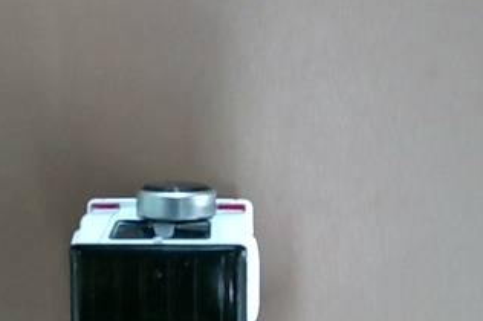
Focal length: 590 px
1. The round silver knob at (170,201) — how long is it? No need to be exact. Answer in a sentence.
The real-world length of the round silver knob at (170,201) comes to approximately 2 cm.
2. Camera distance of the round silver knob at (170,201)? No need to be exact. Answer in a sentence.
From where the picture was taken, the round silver knob at (170,201) is about 15 cm away.
